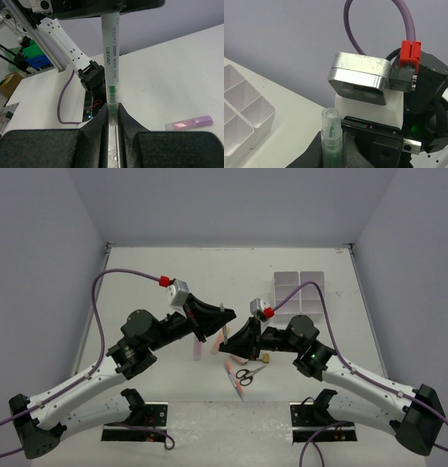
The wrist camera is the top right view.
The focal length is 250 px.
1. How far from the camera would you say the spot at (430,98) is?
25.1 cm
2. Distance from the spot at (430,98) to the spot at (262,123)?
42.4 cm
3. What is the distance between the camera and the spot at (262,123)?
57.1 cm
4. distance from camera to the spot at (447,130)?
30.6 cm
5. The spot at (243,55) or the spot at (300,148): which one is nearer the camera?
The spot at (300,148)
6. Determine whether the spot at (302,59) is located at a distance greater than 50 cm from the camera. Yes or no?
Yes
